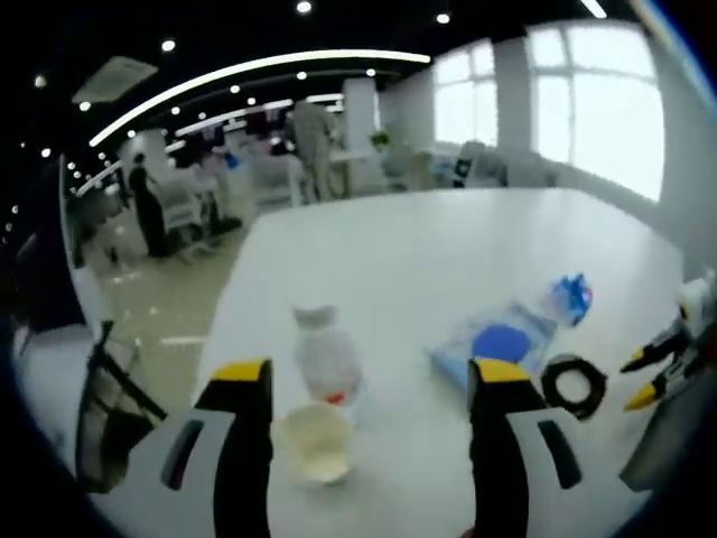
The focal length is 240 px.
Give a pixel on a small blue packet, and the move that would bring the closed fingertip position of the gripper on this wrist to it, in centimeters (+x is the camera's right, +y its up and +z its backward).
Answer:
[569,298], offset (36.4, -1.2, -18.7)

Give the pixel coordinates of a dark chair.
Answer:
(112, 415)

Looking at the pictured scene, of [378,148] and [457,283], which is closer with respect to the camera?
[457,283]

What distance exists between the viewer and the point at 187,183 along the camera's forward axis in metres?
1.87

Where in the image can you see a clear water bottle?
(328, 356)

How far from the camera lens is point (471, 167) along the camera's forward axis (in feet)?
6.95

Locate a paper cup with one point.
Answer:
(314, 439)

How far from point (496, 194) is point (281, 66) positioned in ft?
15.50

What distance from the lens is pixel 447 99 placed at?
328.0 cm

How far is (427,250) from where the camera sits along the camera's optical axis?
1.885ft

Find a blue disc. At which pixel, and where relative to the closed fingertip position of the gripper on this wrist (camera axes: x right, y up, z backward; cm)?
[499,340], offset (19.3, -6.1, -17.3)

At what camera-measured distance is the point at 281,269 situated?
1.731 feet

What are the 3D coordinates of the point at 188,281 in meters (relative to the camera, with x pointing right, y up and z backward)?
(-1.937, -0.197, -2.044)

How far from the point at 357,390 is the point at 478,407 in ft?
0.50

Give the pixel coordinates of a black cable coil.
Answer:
(574,385)

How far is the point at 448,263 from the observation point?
51.3cm

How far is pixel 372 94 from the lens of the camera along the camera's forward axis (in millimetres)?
4580

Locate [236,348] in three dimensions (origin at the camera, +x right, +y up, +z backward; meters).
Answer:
(-0.211, -0.136, -0.325)

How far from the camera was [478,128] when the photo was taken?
2.88 metres

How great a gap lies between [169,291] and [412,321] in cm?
268.2

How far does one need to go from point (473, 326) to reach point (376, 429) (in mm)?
203

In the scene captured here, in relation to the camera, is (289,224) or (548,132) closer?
(289,224)

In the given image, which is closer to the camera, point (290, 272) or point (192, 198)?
point (290, 272)
